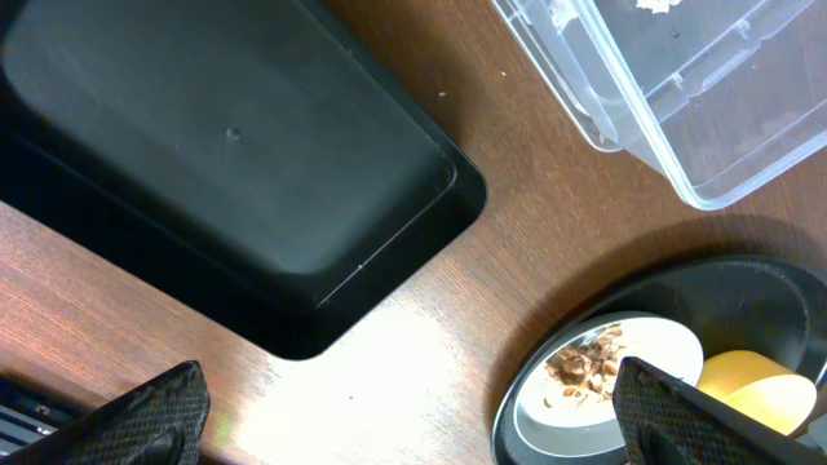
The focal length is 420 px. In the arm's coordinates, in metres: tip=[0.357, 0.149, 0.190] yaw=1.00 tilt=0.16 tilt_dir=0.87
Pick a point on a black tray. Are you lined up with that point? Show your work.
Black tray: pixel (222, 150)
Spot straight below the gripper: (366, 144)
Offset right in the image ≈ -0.090 m
Offset up in the image ≈ -0.002 m
Image right, in the arm's axes = (cos(yaw), sin(yaw)) = (cos(1.00), sin(1.00)) = (0.540, 0.841)
Image up, in the arm's axes = (-sin(yaw), cos(yaw)) = (-0.841, 0.540)
Move = offset right · image right + offset up · image up = -0.090 · (0.540, 0.841) + (-0.002) · (-0.841, 0.540) = (-0.047, -0.077) m
Target = tip + move = (0.357, 0.149) + (-0.047, -0.077) = (0.310, 0.072) m
Length of the move = √((-0.047)² + (-0.077)²) = 0.090 m
Lined up (within 0.02 m)? 0.090 ≥ 0.02, so no
